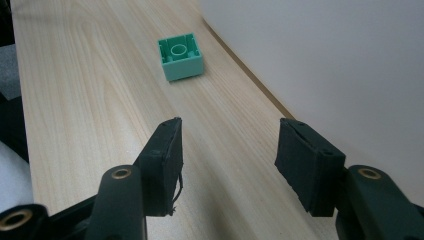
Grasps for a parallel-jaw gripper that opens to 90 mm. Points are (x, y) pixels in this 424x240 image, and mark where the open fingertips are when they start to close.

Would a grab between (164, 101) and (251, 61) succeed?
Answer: No

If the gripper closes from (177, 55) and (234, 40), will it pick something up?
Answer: No

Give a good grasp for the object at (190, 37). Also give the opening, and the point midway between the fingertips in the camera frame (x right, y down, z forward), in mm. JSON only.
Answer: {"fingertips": [[150, 70], [212, 55]], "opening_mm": 55, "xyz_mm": [-26, -50, 190]}

